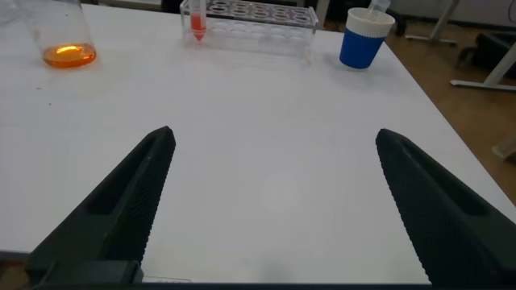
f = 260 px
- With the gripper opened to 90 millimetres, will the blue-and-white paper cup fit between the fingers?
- yes
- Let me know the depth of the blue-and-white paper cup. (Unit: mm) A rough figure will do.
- 431 millimetres
